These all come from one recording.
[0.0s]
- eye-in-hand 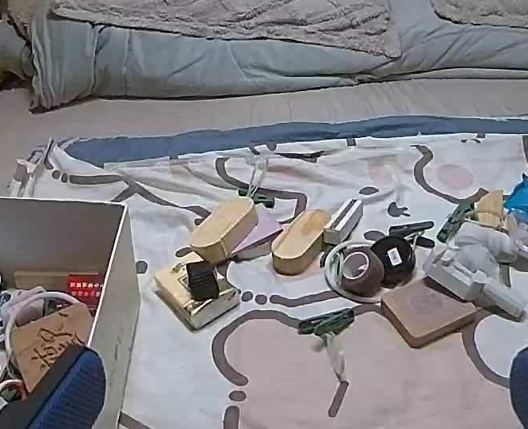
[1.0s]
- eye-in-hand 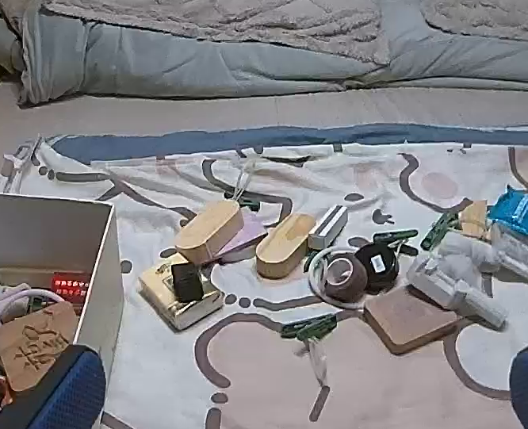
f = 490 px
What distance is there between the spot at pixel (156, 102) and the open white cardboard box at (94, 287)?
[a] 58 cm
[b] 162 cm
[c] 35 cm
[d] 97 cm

[a]

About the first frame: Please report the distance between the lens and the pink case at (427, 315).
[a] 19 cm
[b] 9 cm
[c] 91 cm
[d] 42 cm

[d]

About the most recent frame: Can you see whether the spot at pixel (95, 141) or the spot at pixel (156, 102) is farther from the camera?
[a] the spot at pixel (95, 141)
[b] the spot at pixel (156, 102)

[b]

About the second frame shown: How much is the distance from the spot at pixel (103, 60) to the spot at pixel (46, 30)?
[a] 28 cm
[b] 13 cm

[b]

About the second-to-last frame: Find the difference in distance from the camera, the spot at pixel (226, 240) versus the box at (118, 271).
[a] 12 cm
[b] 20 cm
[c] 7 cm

[a]

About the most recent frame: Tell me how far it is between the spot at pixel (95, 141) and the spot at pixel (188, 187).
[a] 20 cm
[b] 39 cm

[a]

